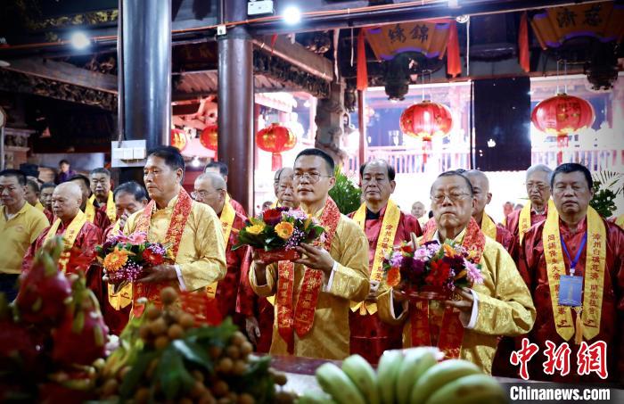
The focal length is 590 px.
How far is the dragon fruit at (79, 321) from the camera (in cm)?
128.0
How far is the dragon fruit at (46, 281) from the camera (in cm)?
127.8
